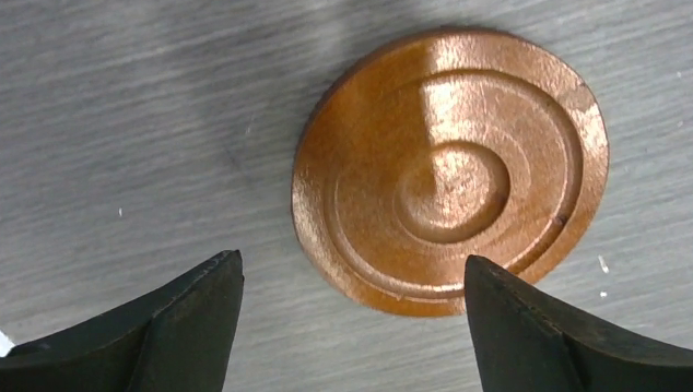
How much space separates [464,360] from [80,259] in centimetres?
16.8

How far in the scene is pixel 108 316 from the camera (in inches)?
3.70

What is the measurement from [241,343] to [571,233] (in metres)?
0.141

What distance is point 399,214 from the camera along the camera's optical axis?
0.168m

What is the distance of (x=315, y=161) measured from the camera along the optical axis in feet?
0.509

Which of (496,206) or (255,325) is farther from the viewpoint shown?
(255,325)

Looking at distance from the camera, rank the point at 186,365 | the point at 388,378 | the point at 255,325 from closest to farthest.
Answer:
the point at 186,365 < the point at 255,325 < the point at 388,378

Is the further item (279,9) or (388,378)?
(388,378)

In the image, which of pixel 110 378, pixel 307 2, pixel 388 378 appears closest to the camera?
pixel 110 378

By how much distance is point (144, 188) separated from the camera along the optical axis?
0.163m

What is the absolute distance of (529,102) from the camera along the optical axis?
5.89 inches

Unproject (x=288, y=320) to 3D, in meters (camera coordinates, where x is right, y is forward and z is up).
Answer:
(-0.024, 0.198, -0.052)

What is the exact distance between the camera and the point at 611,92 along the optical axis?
0.158 m

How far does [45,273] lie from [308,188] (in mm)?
107

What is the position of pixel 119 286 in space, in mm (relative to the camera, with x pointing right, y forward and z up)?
(-87, 183, -35)

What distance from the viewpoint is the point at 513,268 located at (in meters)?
0.180

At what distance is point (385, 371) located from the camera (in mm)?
218

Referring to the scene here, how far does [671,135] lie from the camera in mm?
168

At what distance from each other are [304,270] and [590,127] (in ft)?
0.376

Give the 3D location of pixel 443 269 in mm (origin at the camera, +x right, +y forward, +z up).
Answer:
(37, 179, -28)

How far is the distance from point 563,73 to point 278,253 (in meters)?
0.117

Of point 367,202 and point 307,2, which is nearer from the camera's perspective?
point 307,2

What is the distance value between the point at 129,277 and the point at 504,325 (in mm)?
141
